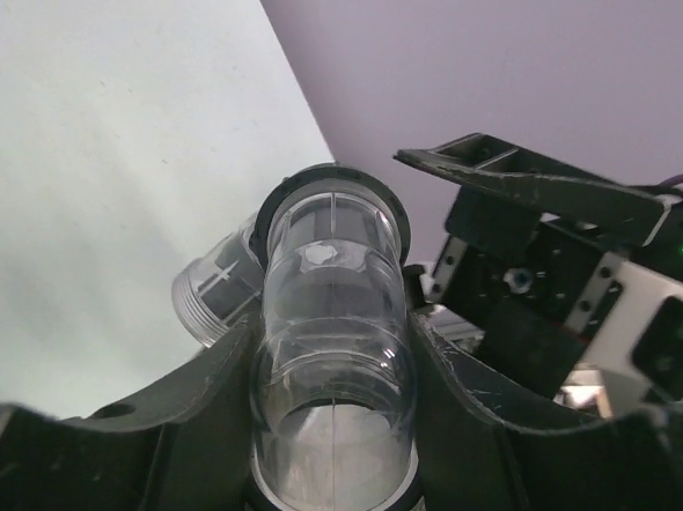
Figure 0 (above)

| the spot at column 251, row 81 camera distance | 617 millimeters |
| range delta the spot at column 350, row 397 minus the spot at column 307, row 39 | -650 millimeters |
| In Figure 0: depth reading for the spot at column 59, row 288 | 333 millimeters |
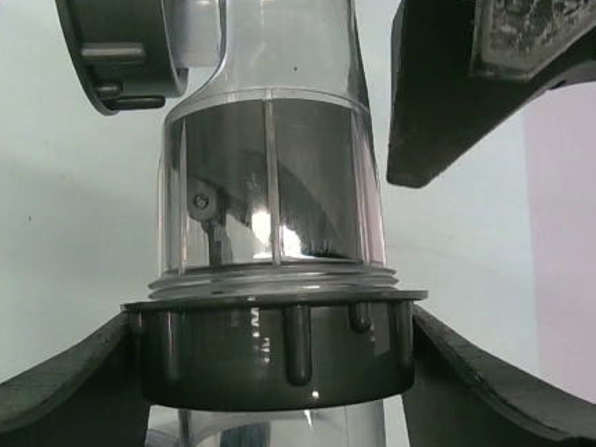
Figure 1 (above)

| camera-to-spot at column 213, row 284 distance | 112 millimeters |
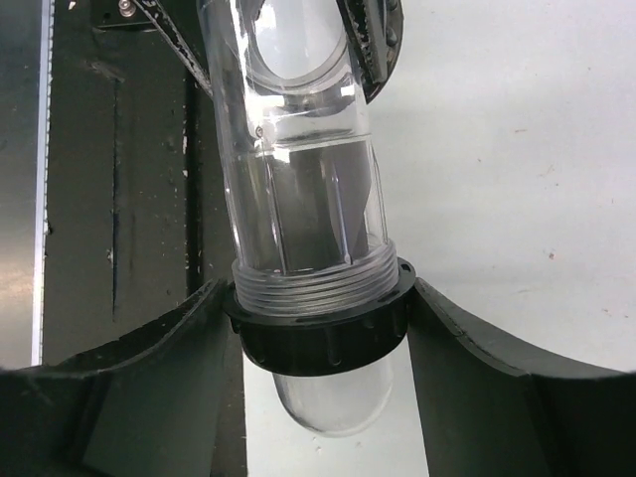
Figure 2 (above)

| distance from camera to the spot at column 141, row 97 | 331 millimeters |
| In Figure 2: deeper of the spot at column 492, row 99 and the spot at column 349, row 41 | The spot at column 492, row 99 |
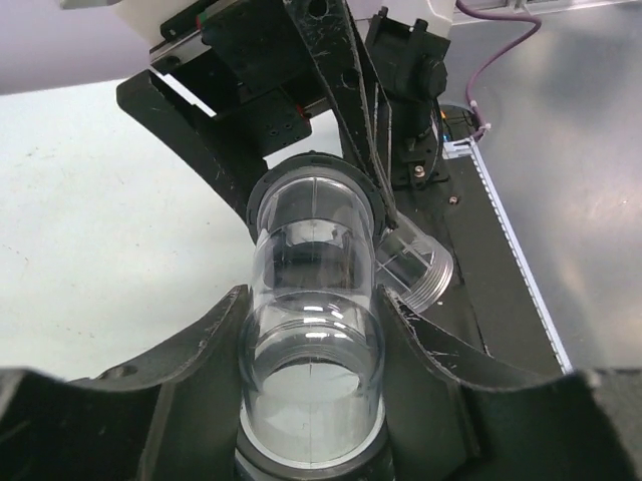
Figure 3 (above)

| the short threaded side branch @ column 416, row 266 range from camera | 223 millimeters |
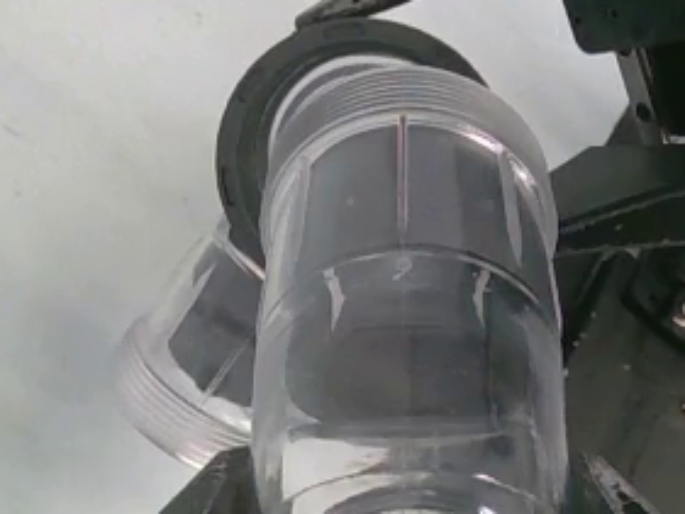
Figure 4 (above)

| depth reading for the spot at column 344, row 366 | 124 millimeters |
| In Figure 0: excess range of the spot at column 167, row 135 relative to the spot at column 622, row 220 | 259 millimeters |
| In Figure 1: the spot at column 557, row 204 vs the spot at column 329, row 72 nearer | The spot at column 329, row 72 |
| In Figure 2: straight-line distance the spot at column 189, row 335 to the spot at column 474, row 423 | 68 millimeters |
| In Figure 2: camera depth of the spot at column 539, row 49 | 326 millimeters |
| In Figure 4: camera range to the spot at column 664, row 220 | 223 millimeters |
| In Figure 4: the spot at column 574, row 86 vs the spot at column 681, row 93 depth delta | 322 millimeters |
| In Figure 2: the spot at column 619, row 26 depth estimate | 326 millimeters |
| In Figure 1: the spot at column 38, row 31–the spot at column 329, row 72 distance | 304 millimeters |
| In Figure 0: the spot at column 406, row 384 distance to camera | 115 millimeters |
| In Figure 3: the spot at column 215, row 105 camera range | 217 millimeters |
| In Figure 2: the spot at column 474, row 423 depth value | 79 millimeters |
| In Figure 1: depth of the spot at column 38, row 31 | 358 millimeters |
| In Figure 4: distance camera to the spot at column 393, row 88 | 167 millimeters |
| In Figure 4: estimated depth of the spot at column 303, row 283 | 141 millimeters |
